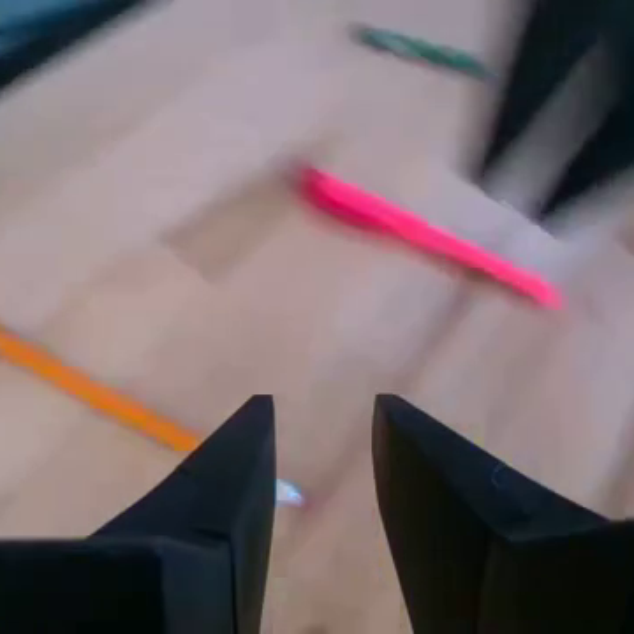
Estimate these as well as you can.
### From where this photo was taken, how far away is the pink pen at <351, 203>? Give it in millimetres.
It's 263 mm away.

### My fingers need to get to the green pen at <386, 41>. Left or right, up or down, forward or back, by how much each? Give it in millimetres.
55 mm right, 90 mm up and 262 mm forward to get there.

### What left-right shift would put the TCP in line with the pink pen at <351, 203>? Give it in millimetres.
It's 26 mm right.

